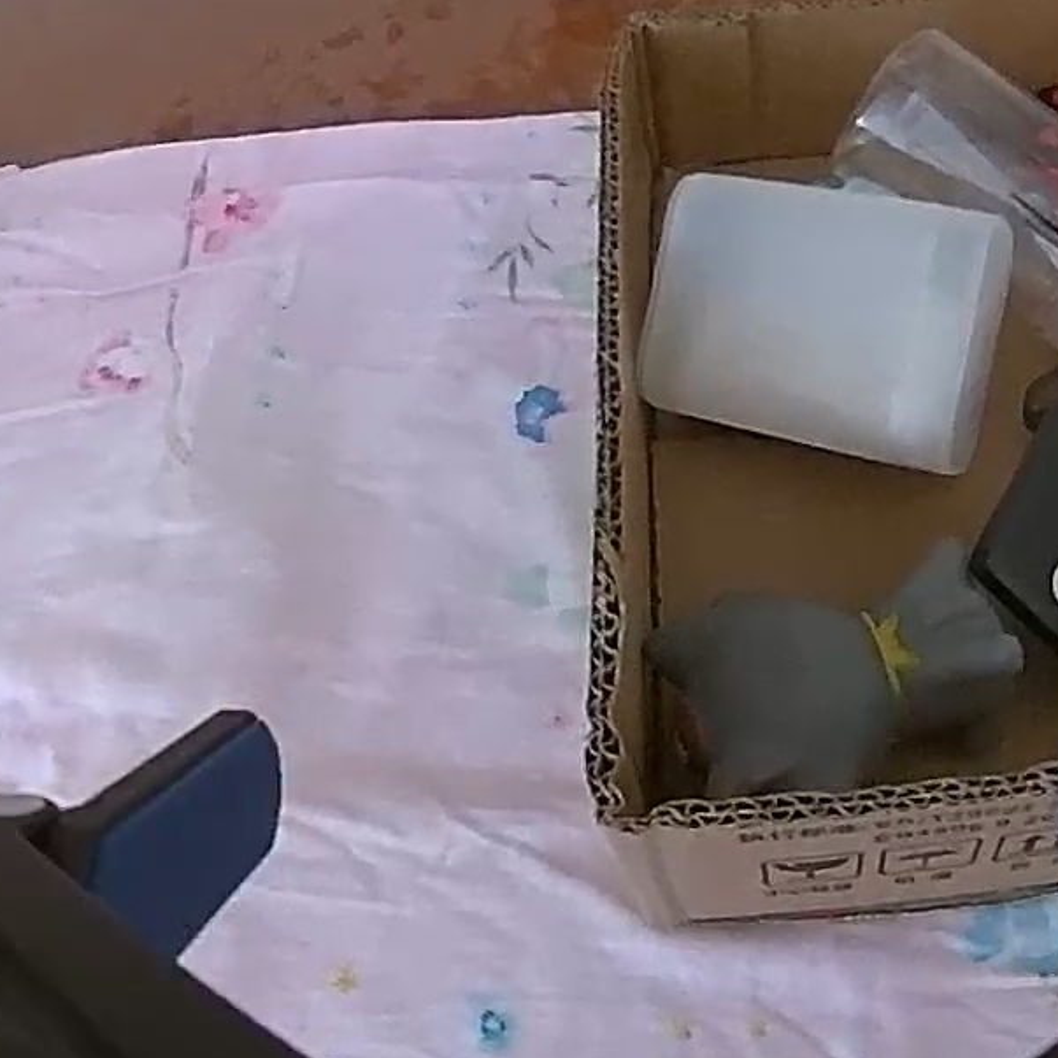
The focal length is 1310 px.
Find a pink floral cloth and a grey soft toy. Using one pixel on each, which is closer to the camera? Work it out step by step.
Pink floral cloth: pixel (139, 439), depth ≈ 38.4 cm
Grey soft toy: pixel (800, 693), depth ≈ 26.6 cm
Compare the depths: 26.6 < 38.4
Closer to the camera: grey soft toy
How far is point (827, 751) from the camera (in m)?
0.260
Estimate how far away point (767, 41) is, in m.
0.385
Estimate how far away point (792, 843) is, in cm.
23.8
